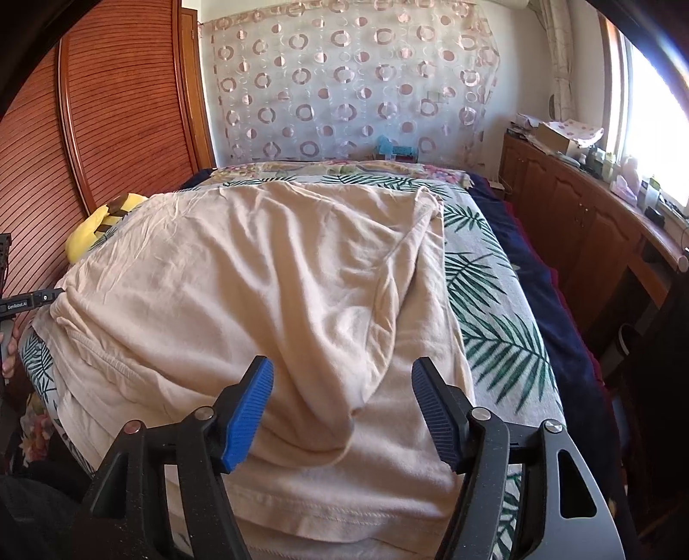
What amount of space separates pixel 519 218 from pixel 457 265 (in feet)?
5.72

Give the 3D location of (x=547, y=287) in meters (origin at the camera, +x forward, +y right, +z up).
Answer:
(0.572, 0.558, 0.021)

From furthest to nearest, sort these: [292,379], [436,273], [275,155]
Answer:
[275,155], [436,273], [292,379]

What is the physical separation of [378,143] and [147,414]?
80.70 inches

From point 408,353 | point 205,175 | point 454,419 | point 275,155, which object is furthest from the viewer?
point 275,155

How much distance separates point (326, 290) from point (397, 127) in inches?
76.51

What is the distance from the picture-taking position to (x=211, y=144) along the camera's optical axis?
71.84 inches

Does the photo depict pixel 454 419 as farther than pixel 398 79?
No

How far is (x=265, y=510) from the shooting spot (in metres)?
0.09

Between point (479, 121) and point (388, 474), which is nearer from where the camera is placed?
point (388, 474)

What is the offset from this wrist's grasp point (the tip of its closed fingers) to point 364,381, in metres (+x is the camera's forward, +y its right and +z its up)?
(0.004, 0.010, -0.009)

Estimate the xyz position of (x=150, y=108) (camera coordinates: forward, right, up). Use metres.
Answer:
(0.675, -0.801, 0.771)

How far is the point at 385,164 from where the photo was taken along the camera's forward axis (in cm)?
120.0

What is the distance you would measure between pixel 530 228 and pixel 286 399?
1808mm

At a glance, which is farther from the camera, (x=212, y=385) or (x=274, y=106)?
(x=274, y=106)

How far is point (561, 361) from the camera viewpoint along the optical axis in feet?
1.33

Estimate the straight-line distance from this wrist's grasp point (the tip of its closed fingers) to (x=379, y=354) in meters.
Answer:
0.03

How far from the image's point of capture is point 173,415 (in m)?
0.12

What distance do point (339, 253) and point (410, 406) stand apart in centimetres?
13.7

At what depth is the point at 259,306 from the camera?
17.5 cm

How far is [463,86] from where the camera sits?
131.5cm

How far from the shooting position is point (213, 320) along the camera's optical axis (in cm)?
16.9

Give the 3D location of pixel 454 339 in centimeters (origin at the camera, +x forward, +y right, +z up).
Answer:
(16.0, 7.1, -2.9)

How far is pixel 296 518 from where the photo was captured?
0.09 meters

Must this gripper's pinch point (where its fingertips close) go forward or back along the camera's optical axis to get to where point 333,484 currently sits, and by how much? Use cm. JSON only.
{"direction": "back", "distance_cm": 2.7}

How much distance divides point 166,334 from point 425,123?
2.04 m

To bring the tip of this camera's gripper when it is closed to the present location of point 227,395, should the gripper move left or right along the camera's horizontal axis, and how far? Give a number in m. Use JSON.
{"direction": "left", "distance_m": 0.042}
